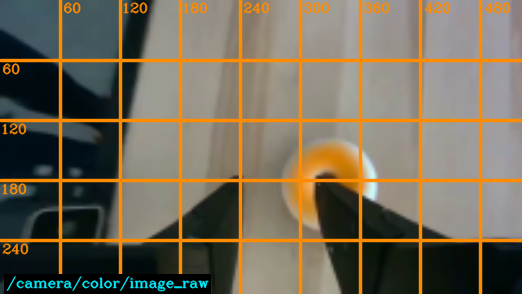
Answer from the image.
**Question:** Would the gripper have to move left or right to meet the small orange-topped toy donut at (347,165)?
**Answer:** right

